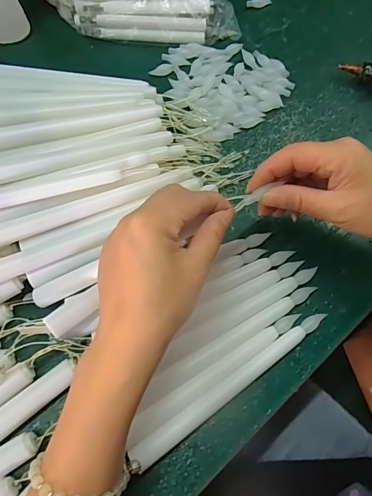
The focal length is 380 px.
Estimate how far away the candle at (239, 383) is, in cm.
28.1
